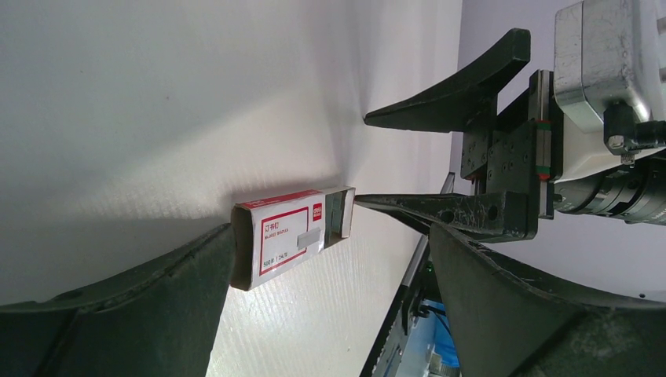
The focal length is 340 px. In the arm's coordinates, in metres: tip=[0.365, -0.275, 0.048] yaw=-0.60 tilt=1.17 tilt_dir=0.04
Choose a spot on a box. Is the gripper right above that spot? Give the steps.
Box: at (287, 225)
Spot straight below the gripper: (274, 218)
Gap right in the image ≈ 0.010 m
Gap up in the image ≈ -0.008 m
Image right, in the arm's axes = (cos(yaw), sin(yaw)) = (cos(-0.60), sin(-0.60)) = (0.825, -0.565)
Image up, in the arm's axes = (-sin(yaw), cos(yaw)) = (0.565, 0.825)
Move = gap right × image right + gap up × image up = 0.010 × (0.825, -0.565) + (-0.008) × (0.565, 0.825) = (0.004, -0.012) m
Target = tip + move = (0.365, -0.275) + (0.004, -0.012) = (0.369, -0.287) m
Distance to move = √(0.004² + (-0.012)²) = 0.013 m
Lined up (within 0.02 m)? 0.013 < 0.02, so yes
